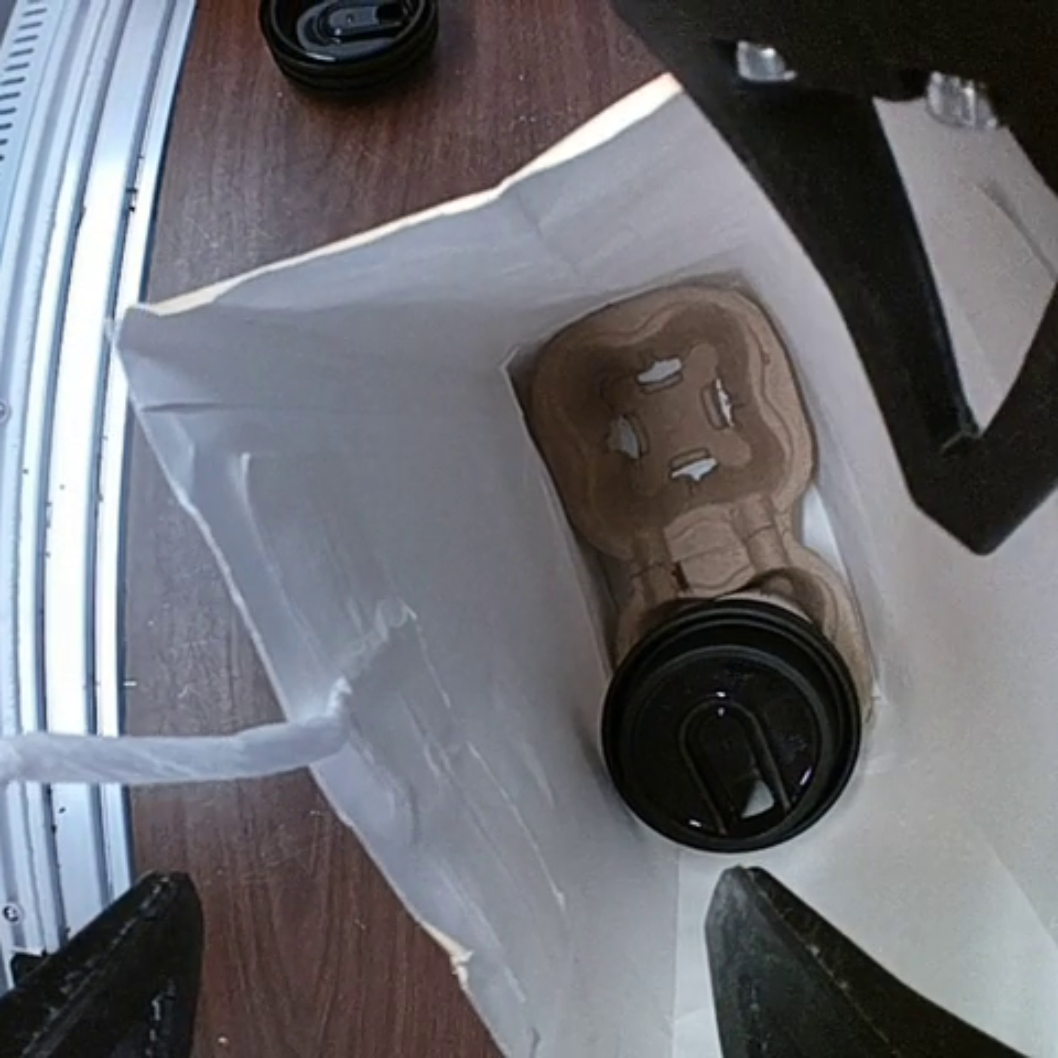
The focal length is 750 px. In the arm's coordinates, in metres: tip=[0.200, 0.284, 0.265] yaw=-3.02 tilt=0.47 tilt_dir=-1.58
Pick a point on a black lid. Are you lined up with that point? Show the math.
Black lid: at (732, 704)
Where the gripper would land: (418, 671)
Gap right in the image ≈ 0.099 m
Gap up in the image ≈ 0.002 m
Image right, in the arm's axes = (cos(yaw), sin(yaw)) = (cos(-3.02), sin(-3.02)) = (-0.993, -0.121)
Image up, in the arm's axes = (-sin(yaw), cos(yaw)) = (0.121, -0.993)
Move = gap right * image right + gap up * image up = 0.099 * (-0.993, -0.121) + 0.002 * (0.121, -0.993) = (-0.098, -0.014) m
Target = tip + move = (0.200, 0.284) + (-0.098, -0.014) = (0.102, 0.270) m
Length of the move = sqrt((-0.098)^2 + (-0.014)^2) = 0.099 m
Lined up (within 0.02 m)? 0.099 >= 0.02, so no
